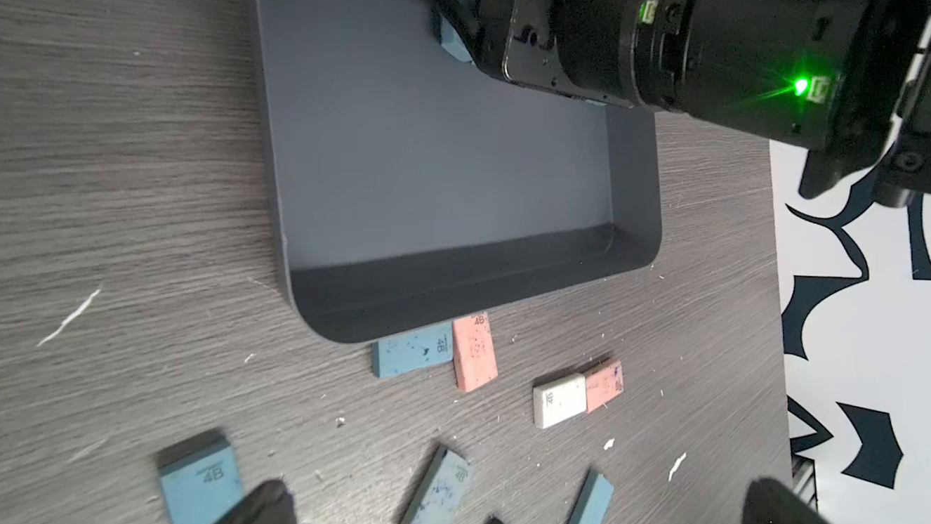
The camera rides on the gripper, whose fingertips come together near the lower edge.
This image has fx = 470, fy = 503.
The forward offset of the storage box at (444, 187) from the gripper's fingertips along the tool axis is 0.197 meters.
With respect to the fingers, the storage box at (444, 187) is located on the left.
